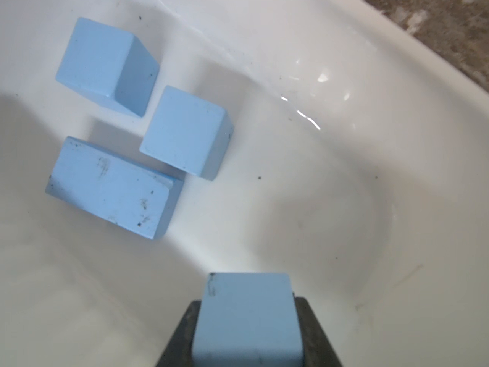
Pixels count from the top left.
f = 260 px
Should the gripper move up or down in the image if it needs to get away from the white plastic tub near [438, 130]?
down
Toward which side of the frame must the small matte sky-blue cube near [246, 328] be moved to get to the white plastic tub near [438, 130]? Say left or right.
right
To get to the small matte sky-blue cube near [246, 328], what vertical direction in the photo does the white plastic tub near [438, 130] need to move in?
down
